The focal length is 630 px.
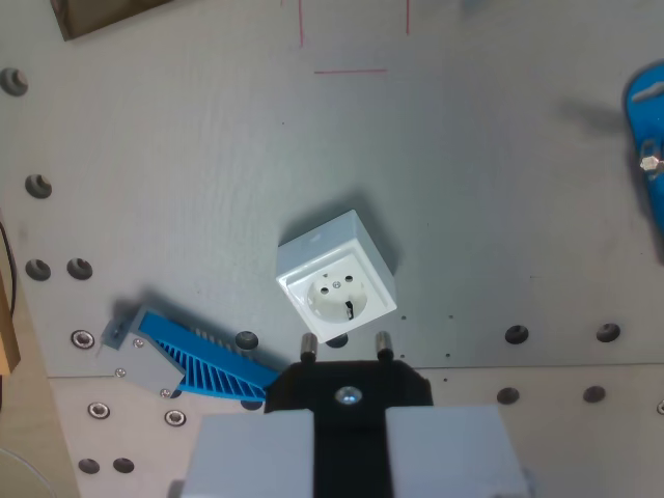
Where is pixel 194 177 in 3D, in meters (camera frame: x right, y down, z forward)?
(-0.097, -0.058, 0.426)

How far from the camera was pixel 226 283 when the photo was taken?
0.466 m

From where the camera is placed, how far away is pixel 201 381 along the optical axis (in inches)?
18.80

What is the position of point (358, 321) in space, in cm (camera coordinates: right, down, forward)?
(1.4, 3.9, 42.5)

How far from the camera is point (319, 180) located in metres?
0.427

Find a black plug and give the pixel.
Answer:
[348,392]

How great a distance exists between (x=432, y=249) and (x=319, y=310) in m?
0.095

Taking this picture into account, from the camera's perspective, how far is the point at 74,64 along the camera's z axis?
39.2 centimetres

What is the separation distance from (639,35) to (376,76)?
0.161 metres

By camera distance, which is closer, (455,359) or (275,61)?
(275,61)

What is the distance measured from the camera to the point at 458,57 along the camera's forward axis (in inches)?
15.36

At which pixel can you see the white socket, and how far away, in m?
[336, 276], 0.424 m

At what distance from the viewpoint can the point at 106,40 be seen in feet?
1.262

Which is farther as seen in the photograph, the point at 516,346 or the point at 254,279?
the point at 516,346

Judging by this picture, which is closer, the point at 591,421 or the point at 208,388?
the point at 208,388

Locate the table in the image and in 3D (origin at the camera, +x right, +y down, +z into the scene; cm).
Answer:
(208, 156), at (-8.6, -7.1, 41.9)

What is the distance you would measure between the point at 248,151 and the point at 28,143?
0.472 ft

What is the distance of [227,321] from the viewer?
1.583ft

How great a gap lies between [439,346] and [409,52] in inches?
8.81

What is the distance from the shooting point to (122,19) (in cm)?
37.8
